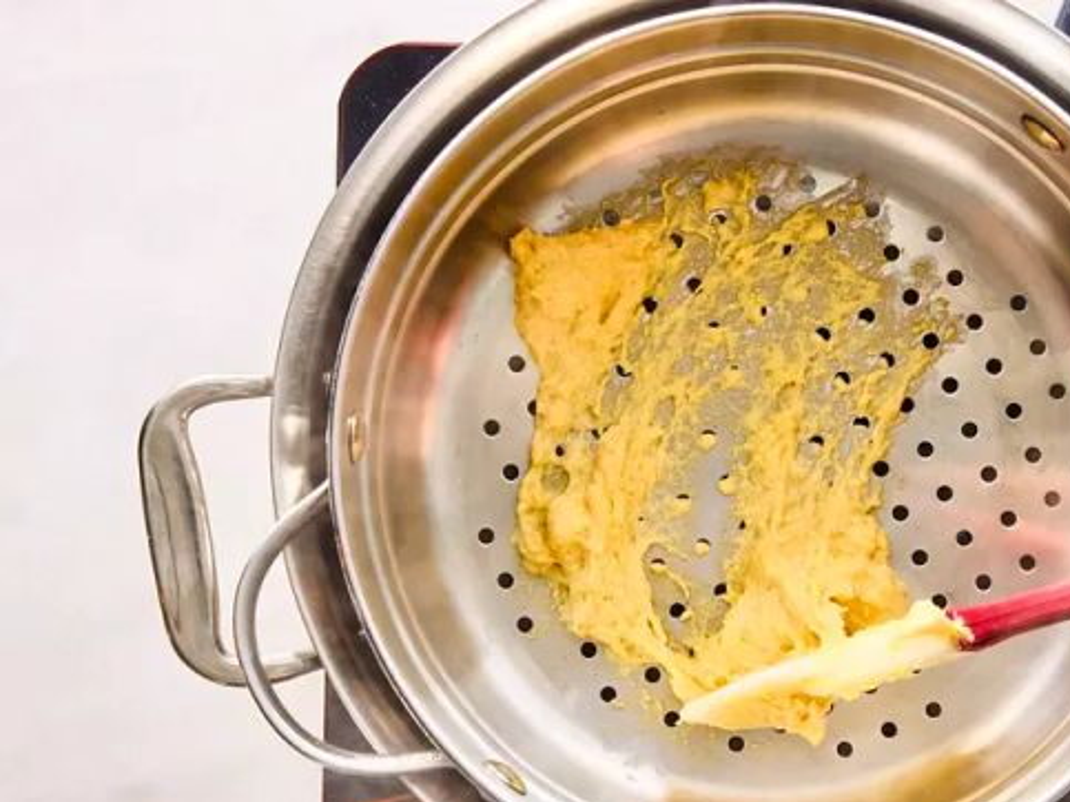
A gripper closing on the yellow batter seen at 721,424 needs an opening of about 12.0cm.
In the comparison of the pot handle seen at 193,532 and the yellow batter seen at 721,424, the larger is the yellow batter.
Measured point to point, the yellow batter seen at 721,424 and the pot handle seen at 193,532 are 17.7cm apart.
